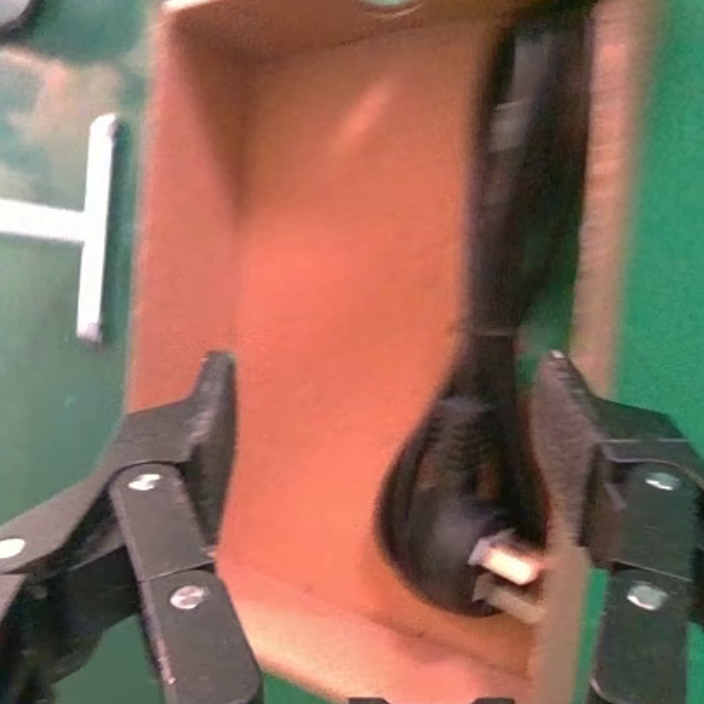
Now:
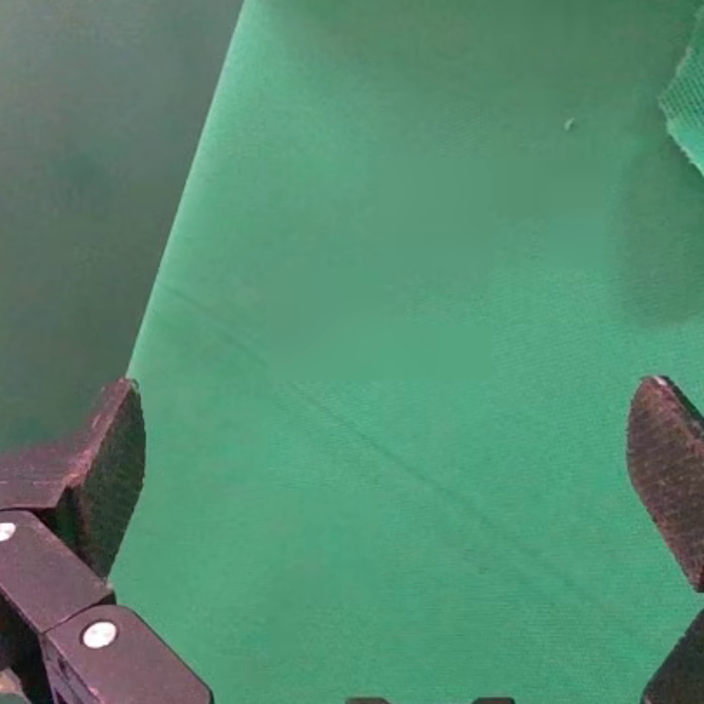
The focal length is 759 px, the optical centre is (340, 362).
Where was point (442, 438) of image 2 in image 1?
out of view
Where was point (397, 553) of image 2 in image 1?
out of view
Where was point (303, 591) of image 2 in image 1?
out of view
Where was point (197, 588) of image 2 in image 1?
out of view
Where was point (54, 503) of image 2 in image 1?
on the gripper
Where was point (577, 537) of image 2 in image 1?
out of view
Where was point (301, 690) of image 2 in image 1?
out of view
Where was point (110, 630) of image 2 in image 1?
on the gripper
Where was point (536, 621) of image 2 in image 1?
out of view
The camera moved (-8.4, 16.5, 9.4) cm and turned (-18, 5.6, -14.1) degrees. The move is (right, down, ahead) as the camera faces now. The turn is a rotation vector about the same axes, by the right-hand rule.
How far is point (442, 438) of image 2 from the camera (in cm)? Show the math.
Match in image 1: out of view, so can't triangulate
Depth ~ 26.8 cm
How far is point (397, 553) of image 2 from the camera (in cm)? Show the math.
Match in image 1: out of view, so can't triangulate
Depth ~ 28.5 cm
